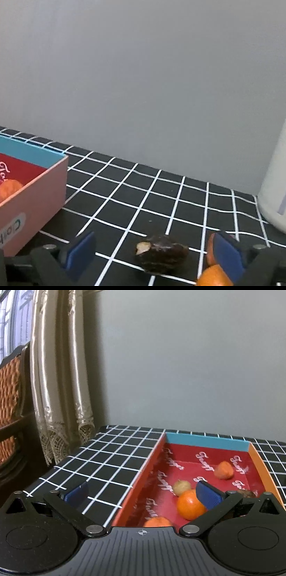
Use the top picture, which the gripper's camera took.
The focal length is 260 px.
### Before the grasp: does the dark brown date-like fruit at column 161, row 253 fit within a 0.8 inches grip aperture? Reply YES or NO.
NO

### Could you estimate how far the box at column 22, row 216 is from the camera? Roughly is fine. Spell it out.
Seven inches

